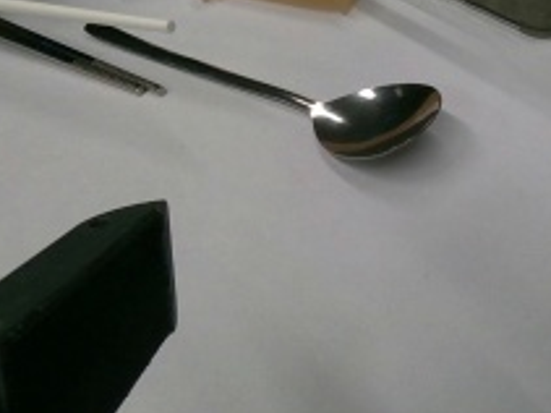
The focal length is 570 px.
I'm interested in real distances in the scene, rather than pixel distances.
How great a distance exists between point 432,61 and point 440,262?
3.59 inches

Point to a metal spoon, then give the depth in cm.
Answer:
(377, 113), 18.0 cm

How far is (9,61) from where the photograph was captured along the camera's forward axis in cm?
27.9

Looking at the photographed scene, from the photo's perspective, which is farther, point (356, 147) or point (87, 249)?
point (356, 147)

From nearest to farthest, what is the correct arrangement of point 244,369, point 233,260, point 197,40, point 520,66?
point 244,369 → point 233,260 → point 520,66 → point 197,40

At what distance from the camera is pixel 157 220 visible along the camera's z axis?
0.295 feet

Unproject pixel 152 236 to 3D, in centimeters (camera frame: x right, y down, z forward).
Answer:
(-1.7, 0.4, 8.8)

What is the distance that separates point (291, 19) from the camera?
0.248m

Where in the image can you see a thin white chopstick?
[30, 6]

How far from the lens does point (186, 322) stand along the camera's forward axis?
16.5 cm

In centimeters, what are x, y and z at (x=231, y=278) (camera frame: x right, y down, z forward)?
(-1.2, 2.1, 17.0)

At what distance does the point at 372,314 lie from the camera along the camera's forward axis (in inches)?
5.89

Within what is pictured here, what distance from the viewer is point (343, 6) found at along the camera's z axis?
24.0 cm

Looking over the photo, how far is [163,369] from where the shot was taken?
158 millimetres

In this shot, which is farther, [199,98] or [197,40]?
[197,40]

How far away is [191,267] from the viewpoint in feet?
0.578

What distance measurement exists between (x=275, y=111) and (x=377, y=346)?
10.1cm

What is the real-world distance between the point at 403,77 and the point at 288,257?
0.283 feet

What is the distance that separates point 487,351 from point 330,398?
0.131 feet
